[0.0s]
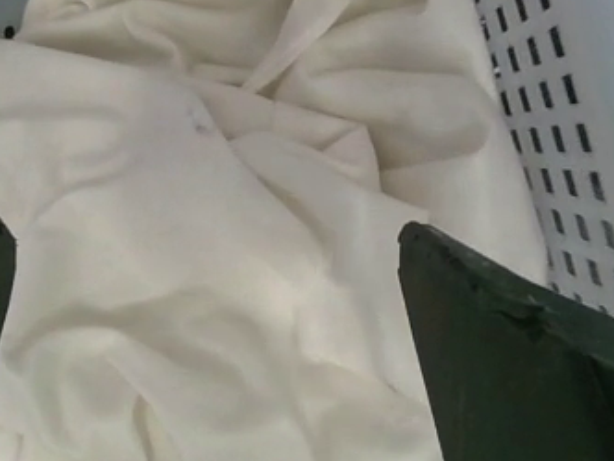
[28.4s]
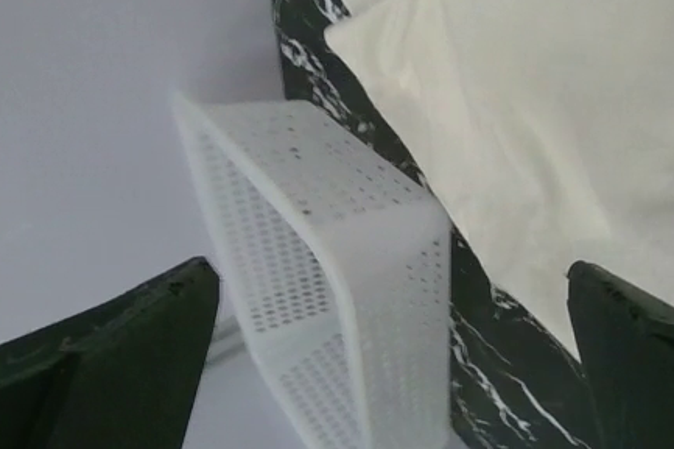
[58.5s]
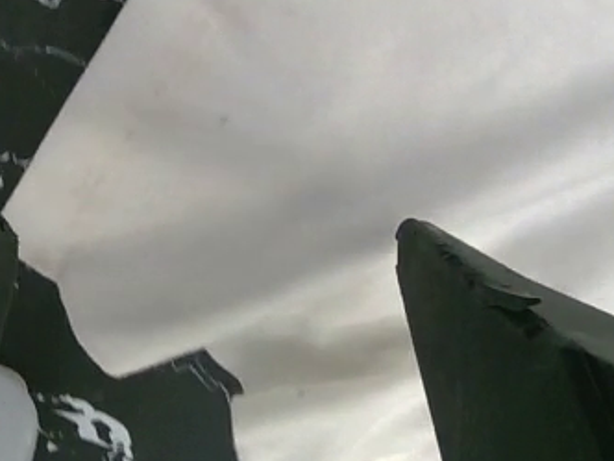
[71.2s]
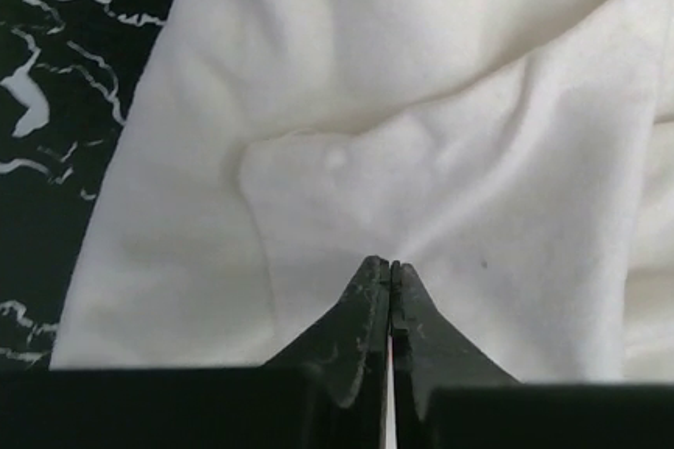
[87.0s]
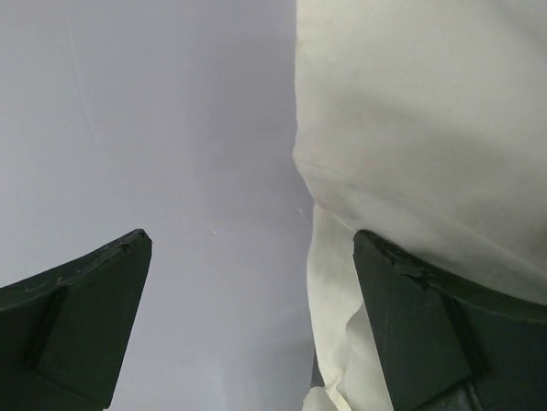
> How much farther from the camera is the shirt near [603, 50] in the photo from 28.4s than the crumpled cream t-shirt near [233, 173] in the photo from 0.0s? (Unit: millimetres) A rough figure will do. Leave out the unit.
33
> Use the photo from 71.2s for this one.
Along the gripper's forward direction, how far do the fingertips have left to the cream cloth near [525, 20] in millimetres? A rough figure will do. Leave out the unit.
28
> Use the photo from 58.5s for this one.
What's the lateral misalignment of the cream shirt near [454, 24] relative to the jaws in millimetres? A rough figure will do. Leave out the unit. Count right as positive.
+52
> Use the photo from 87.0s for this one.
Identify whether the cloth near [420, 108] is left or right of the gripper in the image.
right
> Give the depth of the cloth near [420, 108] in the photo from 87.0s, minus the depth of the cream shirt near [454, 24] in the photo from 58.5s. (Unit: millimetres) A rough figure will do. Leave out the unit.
-35
